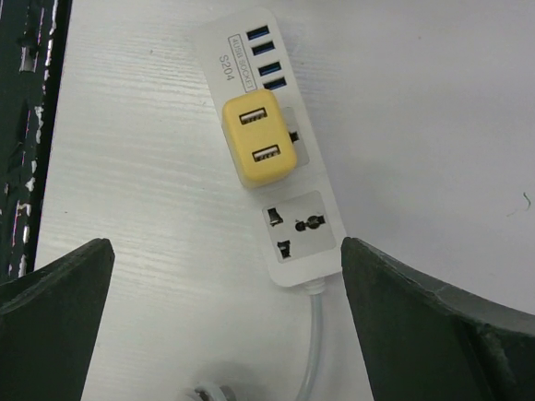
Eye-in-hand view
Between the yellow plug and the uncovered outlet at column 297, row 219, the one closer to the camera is the yellow plug.
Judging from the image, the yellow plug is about 41 millimetres long.
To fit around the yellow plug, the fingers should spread 27 millimetres.
